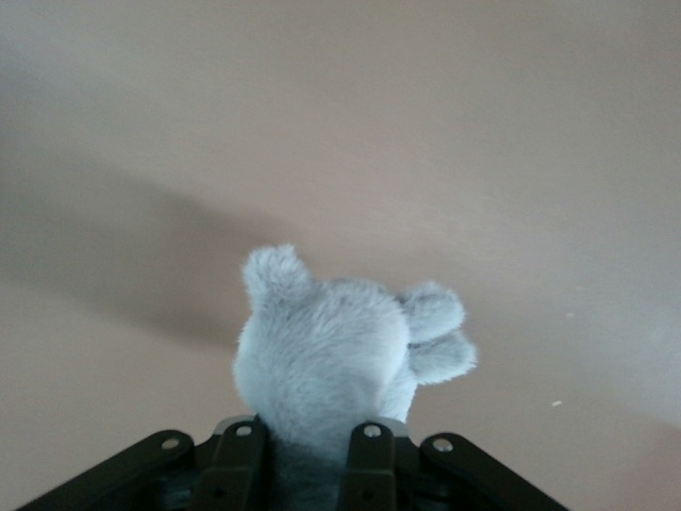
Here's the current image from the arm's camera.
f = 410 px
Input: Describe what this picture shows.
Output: A fuzzy, light grey plush toy is held between two black gripper fingers above a plain beige surface, with a shadow to its left.
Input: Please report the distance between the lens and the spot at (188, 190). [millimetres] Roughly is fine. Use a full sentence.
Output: The photo places the spot at (188, 190) at a depth of 262 mm.
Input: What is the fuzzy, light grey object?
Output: A plush toy
